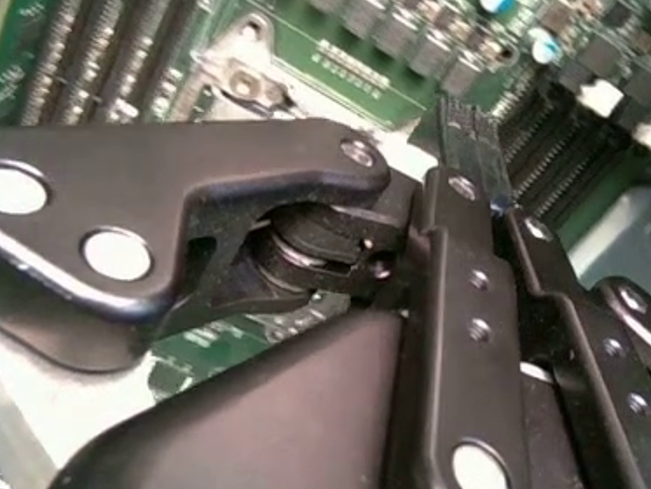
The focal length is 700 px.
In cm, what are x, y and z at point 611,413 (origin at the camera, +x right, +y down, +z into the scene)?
(3.5, 2.1, 8.2)

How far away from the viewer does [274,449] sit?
0.219 feet

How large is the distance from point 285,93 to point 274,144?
9.8 cm

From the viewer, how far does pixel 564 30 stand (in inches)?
7.33

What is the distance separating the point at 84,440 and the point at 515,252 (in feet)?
0.257

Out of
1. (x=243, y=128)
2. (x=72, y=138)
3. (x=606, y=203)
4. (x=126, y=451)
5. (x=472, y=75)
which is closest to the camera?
(x=126, y=451)

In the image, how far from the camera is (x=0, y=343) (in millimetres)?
74

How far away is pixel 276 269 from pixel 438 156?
0.051 meters

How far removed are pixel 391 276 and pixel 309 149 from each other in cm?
2.6

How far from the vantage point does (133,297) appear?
0.071m

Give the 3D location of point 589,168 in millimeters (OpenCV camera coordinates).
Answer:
(81, -23, 206)

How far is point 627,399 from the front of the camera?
85 mm

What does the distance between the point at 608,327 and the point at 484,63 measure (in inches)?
4.49

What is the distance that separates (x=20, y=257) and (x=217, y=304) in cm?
4.0

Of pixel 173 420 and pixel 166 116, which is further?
pixel 166 116

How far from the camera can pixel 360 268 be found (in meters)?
0.120

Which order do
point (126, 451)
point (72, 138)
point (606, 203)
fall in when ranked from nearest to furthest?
point (126, 451) < point (72, 138) < point (606, 203)

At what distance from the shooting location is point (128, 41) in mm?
201

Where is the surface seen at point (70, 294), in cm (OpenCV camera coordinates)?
(-2.4, 0.5, 6.9)

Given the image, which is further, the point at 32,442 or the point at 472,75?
the point at 472,75

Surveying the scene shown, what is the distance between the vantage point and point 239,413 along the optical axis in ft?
0.225

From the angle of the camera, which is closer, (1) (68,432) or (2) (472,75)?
(1) (68,432)

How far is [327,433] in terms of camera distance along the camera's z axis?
71 millimetres
